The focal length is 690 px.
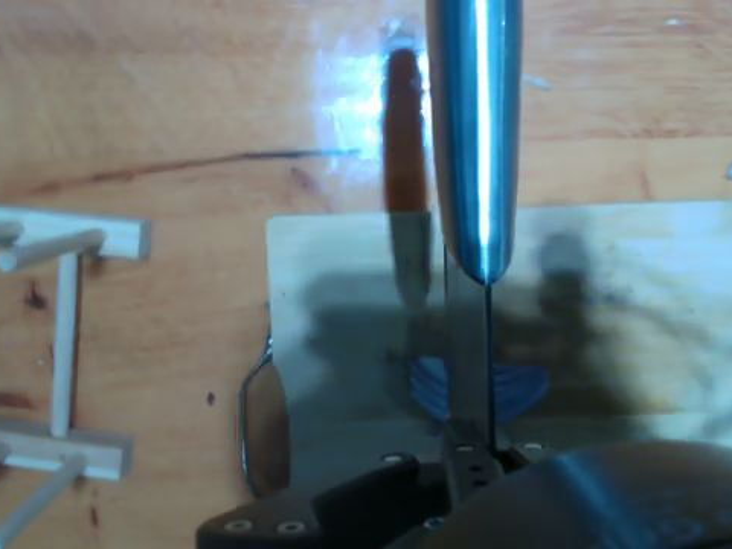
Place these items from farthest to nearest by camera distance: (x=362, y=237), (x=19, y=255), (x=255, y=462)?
(x=255, y=462)
(x=362, y=237)
(x=19, y=255)

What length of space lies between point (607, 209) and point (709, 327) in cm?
8.2

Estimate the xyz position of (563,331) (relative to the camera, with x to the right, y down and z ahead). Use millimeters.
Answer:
(104, 30, 364)

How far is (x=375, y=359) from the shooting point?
36.5 cm

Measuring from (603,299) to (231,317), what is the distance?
0.199 m

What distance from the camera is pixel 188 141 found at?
1.212 ft

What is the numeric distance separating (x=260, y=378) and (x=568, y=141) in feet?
0.693

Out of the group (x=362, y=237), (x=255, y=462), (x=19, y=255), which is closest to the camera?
(x=19, y=255)

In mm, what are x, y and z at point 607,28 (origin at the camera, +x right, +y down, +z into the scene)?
(126, -128, 363)

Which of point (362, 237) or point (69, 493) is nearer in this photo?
point (362, 237)

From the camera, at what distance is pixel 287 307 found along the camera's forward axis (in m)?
0.363

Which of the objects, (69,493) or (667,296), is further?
(69,493)

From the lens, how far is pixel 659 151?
0.369 m

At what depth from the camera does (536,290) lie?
362mm

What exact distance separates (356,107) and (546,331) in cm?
15.6

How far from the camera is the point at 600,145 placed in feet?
1.211

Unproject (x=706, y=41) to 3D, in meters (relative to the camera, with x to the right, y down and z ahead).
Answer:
(0.177, -0.121, 0.363)

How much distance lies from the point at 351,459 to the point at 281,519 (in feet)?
0.884

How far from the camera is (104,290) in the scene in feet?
1.241

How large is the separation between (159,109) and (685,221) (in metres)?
0.281

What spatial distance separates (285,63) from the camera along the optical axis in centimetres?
36.5

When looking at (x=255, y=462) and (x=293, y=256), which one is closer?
(x=293, y=256)

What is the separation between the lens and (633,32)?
0.363 meters
